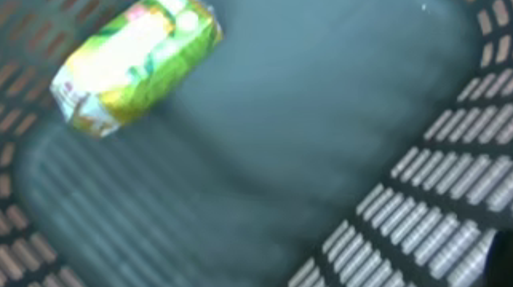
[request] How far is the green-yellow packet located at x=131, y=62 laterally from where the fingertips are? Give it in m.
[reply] left by 0.054 meters
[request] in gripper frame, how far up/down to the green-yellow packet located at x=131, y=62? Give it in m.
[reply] down by 0.092 meters
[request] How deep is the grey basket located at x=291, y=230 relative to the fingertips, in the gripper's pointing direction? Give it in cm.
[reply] 23.3 centimeters
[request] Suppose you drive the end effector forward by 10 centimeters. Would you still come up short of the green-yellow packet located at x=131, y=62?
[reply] yes
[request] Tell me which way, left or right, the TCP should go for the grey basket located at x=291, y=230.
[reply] right
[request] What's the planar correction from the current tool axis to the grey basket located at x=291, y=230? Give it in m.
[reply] right by 0.067 meters, then down by 0.210 meters
